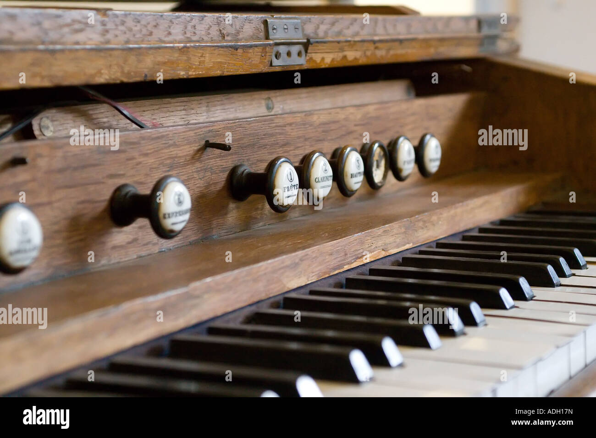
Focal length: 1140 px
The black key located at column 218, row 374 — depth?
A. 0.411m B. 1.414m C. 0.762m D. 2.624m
A
